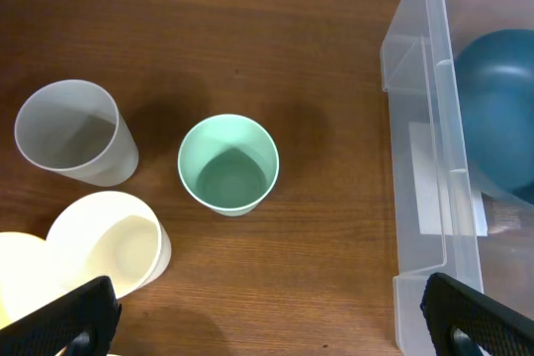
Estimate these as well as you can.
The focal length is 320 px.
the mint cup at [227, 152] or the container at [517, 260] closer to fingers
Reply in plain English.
That's the mint cup.
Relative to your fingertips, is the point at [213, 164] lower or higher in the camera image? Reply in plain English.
The point at [213, 164] is higher in the camera image.
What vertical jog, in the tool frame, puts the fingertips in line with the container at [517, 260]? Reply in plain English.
Go 0.144 m down.
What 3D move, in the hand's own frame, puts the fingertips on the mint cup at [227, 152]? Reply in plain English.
The gripper should go 0.045 m left, 0.043 m down and 0.224 m forward.
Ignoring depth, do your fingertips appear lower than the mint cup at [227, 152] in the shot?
Yes.
